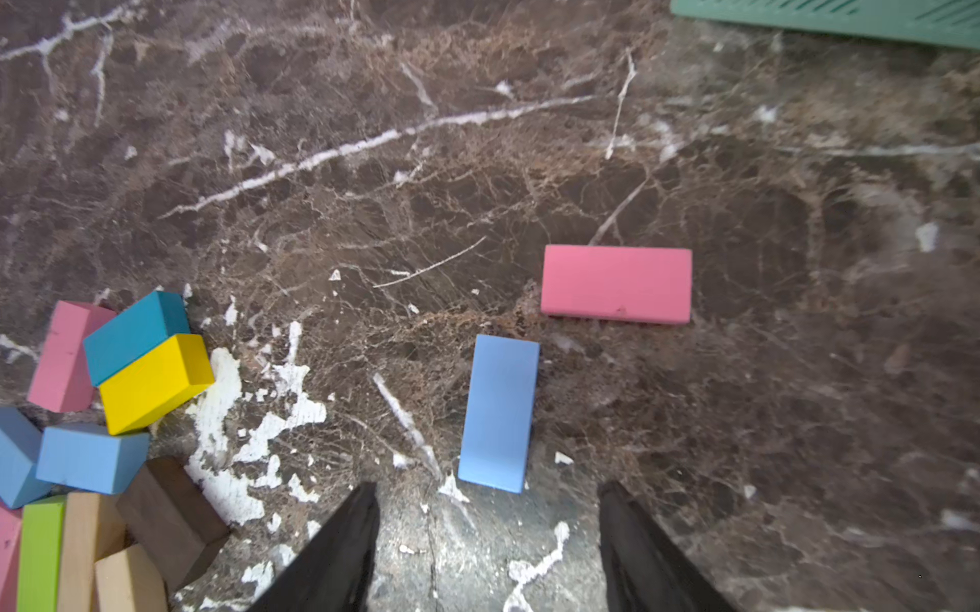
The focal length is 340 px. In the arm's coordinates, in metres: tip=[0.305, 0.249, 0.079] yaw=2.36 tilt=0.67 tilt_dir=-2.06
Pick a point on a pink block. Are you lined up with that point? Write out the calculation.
Pink block: at (616, 284)
Where the gripper would land if lowered vertically: (516, 457)
Error right in the image: about 0.043 m
Error up in the image: about 0.068 m
Image right, in the arm's axes = (cos(yaw), sin(yaw)) = (cos(2.36), sin(2.36)) = (-0.710, 0.704)
Image up, in the arm's axes = (-sin(yaw), cos(yaw)) = (-0.704, -0.710)
Move = error right * image right + error up * image up = 0.043 * (-0.710, 0.704) + 0.068 * (-0.704, -0.710) = (-0.078, -0.018) m
New position = tip + move = (0.305, 0.249) + (-0.078, -0.018) = (0.227, 0.231) m
Length of the move = sqrt((-0.078)^2 + (-0.018)^2) = 0.080 m
Lined up (within 0.02 m)? 0.080 >= 0.02, so no
